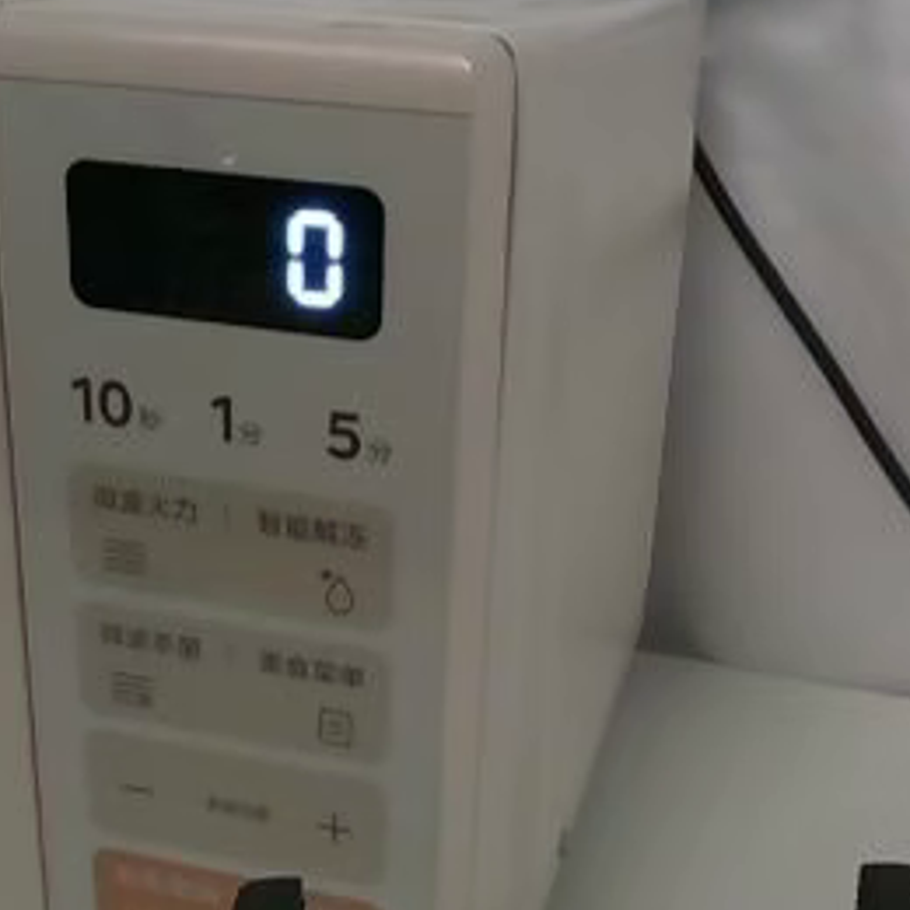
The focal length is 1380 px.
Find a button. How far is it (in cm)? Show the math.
Position in the image: (288, 817)
Opposite edges: (88, 778), (383, 837)
Size in pixels = sqrt((383 - 88)^2 + (837 - 778)^2) = 301 px
Real size: about 5.8 cm
Distance = focal length * real size / size in pixels = 1380 * 5.8 / 301 = 26.6 cm
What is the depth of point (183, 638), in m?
0.24
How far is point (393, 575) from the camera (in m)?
0.23
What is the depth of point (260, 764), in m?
0.25
